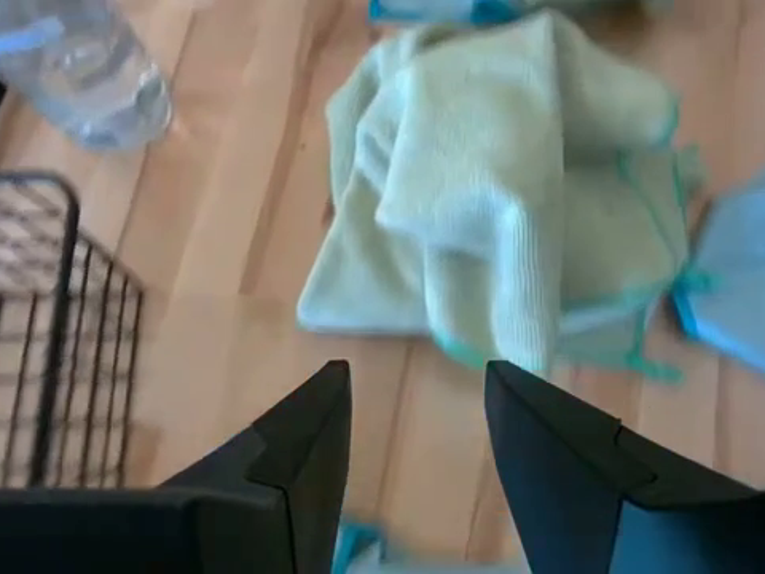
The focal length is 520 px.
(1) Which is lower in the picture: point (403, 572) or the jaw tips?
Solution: point (403, 572)
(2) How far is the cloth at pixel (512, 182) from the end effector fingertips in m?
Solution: ~0.140 m
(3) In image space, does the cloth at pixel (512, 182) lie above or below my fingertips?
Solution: above
